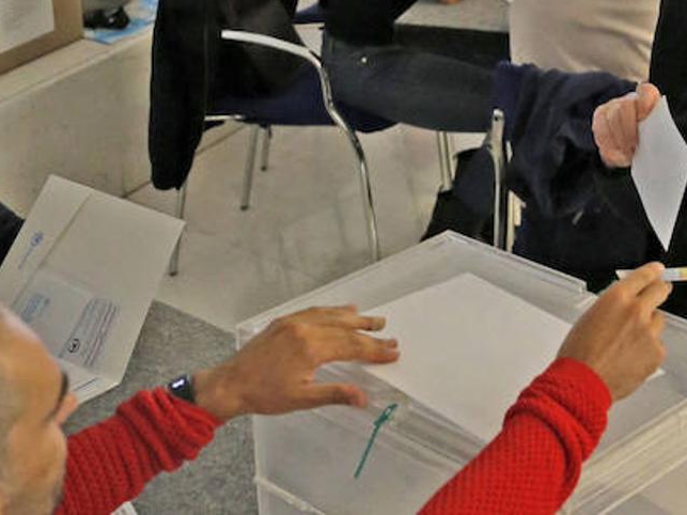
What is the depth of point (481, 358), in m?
1.646
